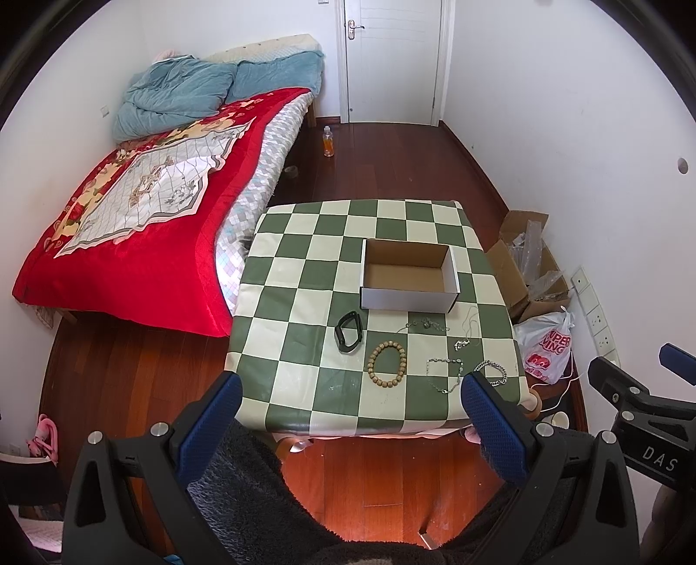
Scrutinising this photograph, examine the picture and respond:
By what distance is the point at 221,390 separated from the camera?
8.9 cm

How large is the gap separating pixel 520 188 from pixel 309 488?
63.09 inches

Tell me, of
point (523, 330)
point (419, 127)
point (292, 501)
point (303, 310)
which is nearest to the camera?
point (292, 501)

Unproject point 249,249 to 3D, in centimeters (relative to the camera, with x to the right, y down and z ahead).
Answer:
(-26.0, -11.5, 64.9)

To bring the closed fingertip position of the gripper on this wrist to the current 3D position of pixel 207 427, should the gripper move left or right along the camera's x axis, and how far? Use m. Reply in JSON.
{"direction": "left", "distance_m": 0.049}

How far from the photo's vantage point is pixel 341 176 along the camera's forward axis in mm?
1570

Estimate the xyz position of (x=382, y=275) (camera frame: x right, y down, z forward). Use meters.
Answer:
(0.069, -0.039, 0.558)

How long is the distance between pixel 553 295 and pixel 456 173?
3.832 ft

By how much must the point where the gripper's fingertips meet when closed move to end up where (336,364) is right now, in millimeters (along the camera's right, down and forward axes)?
(-24, 89, 324)

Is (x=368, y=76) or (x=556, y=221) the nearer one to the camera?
(x=556, y=221)

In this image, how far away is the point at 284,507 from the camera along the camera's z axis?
276mm

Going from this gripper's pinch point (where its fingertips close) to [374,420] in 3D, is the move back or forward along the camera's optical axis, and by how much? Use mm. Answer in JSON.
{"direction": "forward", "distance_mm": 267}

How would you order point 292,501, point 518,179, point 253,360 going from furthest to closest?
point 518,179 > point 253,360 > point 292,501

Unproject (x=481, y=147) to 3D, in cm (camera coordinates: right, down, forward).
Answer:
(90.0, -100.7, 146.3)

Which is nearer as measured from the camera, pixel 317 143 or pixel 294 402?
pixel 294 402

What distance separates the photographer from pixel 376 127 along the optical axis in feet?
6.745

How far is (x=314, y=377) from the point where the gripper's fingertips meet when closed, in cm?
33.6

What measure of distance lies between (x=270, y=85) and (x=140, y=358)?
1987 millimetres

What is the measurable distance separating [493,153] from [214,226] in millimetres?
1610

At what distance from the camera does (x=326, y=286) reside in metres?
0.550

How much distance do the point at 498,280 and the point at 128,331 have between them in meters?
1.691

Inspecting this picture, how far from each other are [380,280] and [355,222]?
191 mm

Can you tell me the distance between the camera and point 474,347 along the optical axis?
1.515ft

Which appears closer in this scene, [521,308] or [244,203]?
[244,203]

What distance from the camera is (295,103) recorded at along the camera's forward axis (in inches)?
50.35

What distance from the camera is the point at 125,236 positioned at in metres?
0.601

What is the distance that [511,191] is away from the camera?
121.2cm
